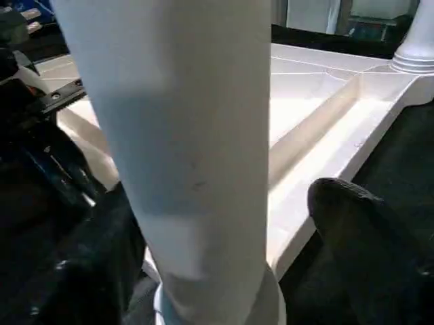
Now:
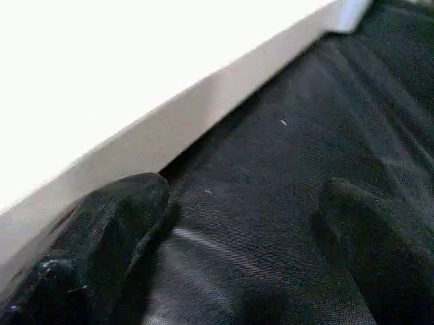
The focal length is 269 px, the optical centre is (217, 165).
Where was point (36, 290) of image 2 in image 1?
on the gripper
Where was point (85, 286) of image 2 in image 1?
on the gripper
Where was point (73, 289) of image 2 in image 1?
on the gripper
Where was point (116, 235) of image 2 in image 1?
on the gripper
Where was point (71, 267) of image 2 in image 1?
on the gripper
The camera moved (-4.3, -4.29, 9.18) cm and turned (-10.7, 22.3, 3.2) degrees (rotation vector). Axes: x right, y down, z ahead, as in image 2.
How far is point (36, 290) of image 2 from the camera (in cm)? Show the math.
Match in image 1: it moves with the camera, so can't triangulate
Estimated depth ≈ 5.3 cm
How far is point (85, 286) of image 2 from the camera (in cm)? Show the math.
Match in image 1: it moves with the camera, so can't triangulate
Estimated depth ≈ 6.3 cm
